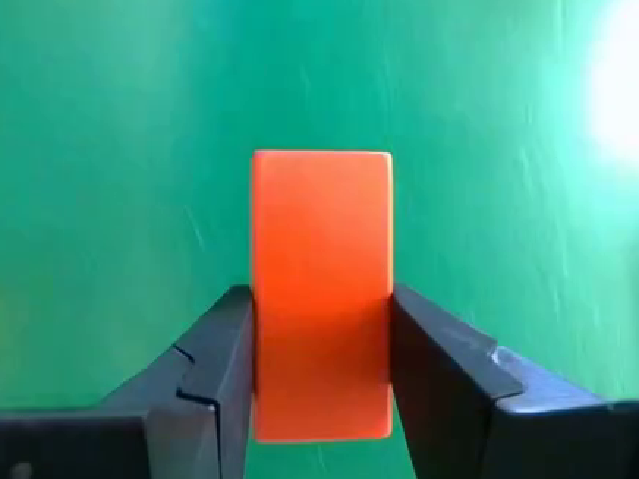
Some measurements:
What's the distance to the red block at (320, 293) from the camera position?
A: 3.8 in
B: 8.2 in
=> A
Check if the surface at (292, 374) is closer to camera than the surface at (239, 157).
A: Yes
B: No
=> A
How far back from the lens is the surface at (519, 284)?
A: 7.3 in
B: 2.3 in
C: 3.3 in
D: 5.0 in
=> A
